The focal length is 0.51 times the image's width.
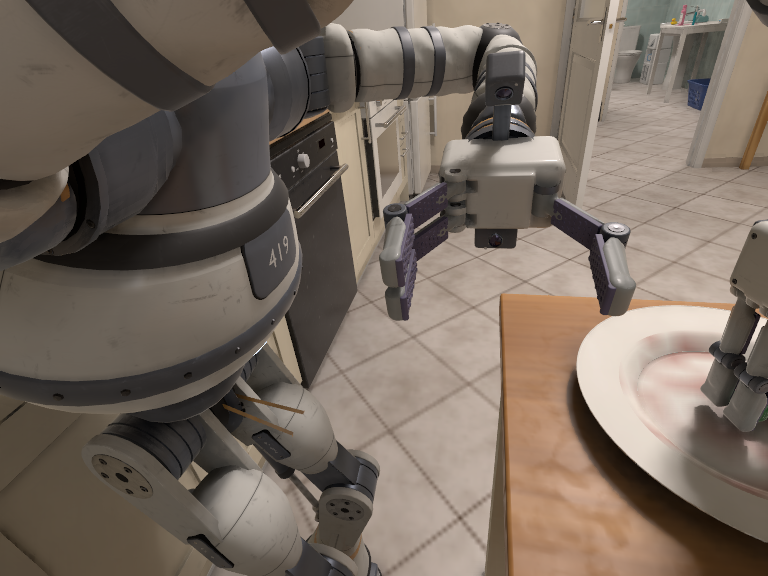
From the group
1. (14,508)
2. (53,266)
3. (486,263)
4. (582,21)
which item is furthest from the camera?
(582,21)

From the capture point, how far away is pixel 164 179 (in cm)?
26.8

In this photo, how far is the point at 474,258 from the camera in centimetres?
219.2

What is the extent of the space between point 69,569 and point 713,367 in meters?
0.832

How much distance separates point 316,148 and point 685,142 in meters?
3.840

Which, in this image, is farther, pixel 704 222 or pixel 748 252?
pixel 704 222

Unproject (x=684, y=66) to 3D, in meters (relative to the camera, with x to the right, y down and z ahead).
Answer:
(4.244, -3.128, 5.734)

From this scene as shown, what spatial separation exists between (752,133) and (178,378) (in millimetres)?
3905

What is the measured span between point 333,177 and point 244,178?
39.85 inches

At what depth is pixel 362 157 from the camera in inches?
72.32

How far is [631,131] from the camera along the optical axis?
4.124m

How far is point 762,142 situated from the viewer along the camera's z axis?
114.14 inches

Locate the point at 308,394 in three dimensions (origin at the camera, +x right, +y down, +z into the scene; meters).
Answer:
(-0.121, 0.170, 0.649)

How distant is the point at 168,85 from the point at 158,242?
0.642 ft

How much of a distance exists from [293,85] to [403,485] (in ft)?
3.483

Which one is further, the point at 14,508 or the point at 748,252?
the point at 14,508

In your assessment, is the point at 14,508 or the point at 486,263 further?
the point at 486,263

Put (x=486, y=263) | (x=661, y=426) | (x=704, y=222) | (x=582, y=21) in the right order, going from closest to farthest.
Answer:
(x=661, y=426) → (x=486, y=263) → (x=704, y=222) → (x=582, y=21)

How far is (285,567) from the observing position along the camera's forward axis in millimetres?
527

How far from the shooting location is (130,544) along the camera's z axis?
68.1 cm

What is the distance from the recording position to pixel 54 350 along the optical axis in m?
0.279

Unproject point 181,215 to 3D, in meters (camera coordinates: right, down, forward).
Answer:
(-0.148, -0.053, 0.296)

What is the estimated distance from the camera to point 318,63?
47.7cm
